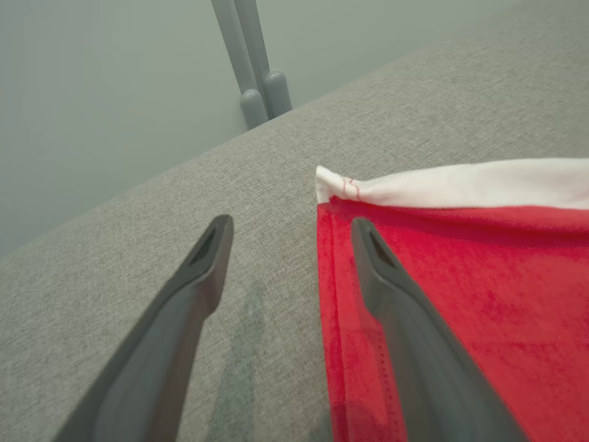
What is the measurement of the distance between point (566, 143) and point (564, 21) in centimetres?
19.6

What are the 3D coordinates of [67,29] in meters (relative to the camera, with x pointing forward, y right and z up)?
(0.295, -0.248, 0.210)

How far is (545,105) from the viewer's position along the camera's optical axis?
18.7 centimetres

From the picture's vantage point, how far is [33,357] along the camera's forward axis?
129 millimetres

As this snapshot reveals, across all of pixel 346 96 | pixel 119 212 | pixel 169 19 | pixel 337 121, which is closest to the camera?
pixel 119 212

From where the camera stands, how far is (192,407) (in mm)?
108

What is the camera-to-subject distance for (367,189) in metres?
0.148

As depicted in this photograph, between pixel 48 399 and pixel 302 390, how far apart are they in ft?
0.352

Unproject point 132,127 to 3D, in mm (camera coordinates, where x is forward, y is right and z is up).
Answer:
(399, -227, 131)

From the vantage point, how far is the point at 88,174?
1.325ft

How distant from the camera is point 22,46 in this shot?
28.2 cm

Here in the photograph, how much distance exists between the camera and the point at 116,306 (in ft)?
0.462

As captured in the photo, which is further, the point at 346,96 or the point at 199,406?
the point at 346,96

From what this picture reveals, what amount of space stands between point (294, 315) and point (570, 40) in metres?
0.312

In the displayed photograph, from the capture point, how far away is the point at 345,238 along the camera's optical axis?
14.1cm

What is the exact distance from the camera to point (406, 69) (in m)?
0.249

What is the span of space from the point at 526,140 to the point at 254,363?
0.185 meters

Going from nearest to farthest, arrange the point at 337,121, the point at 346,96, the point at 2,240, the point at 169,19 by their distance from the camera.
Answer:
the point at 337,121 → the point at 346,96 → the point at 169,19 → the point at 2,240

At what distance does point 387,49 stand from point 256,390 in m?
0.610

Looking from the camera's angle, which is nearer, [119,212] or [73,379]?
[73,379]

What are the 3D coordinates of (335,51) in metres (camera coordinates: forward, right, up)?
(0.510, 0.070, 0.295)

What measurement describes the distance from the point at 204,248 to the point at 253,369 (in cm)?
5.5

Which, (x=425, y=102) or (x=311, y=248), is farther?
(x=425, y=102)
